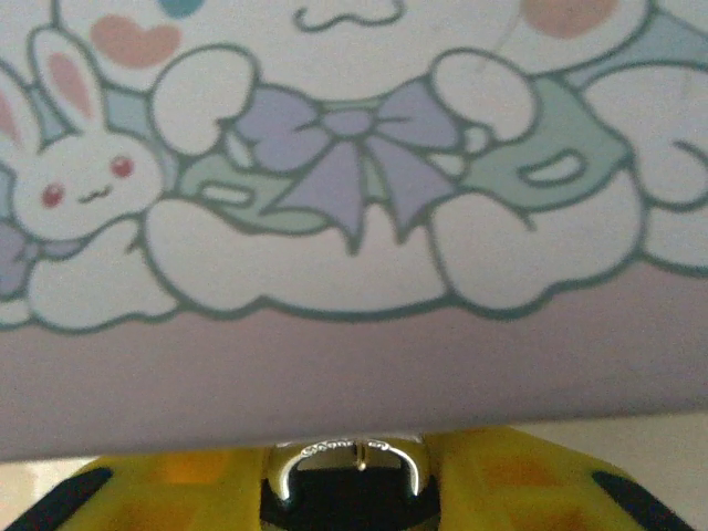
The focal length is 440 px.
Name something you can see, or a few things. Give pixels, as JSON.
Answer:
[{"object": "cartoon-printed tin", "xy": [354, 221]}, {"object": "padlock", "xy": [345, 501]}]

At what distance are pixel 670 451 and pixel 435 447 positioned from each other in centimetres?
6.6

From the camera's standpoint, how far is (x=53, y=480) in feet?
0.337

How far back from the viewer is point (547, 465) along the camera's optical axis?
6.8 centimetres

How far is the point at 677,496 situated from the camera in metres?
0.098

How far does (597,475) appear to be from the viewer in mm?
65

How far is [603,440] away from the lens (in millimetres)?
101

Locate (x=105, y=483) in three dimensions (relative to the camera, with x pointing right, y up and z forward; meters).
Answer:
(-0.036, -0.032, 0.064)

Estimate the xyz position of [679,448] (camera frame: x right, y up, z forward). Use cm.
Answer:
(7.7, -4.2, 10.0)

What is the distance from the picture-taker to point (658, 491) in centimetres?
9.8

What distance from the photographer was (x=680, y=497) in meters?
0.098

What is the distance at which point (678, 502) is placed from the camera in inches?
3.83
